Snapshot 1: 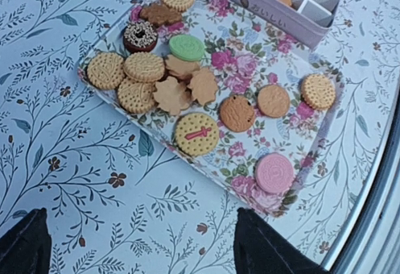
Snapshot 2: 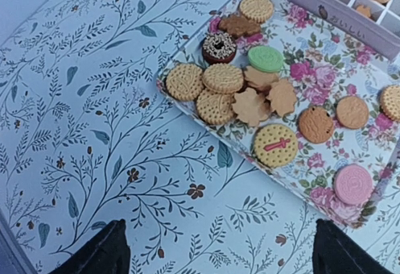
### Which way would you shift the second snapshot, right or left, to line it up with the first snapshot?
left

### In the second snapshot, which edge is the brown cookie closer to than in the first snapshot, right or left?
right

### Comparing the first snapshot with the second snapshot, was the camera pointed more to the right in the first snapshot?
yes

